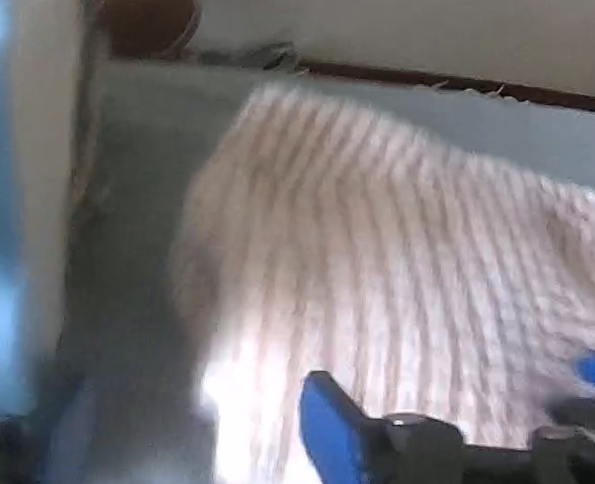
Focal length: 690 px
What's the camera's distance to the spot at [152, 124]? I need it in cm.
about 51.0 centimetres
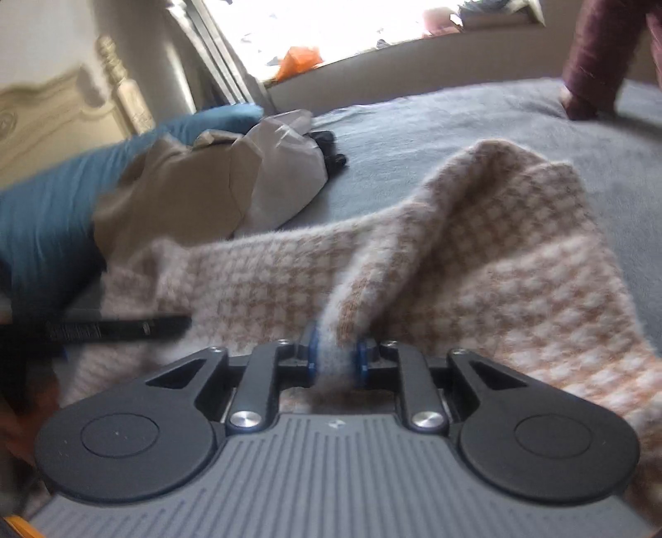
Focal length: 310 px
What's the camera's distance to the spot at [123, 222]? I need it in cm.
about 37.2 centimetres
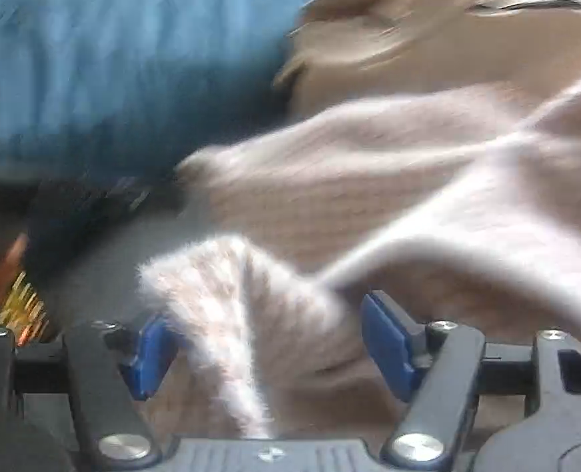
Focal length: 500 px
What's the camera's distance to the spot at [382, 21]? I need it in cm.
about 44.6 centimetres
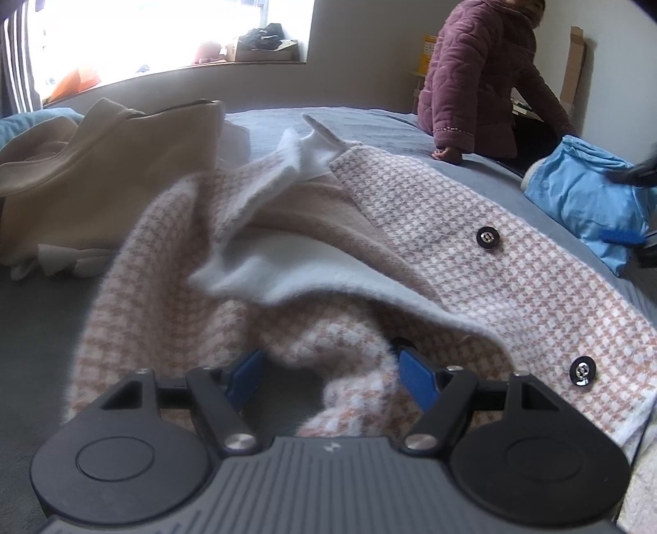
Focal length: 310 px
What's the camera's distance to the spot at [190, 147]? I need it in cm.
about 32.5 centimetres
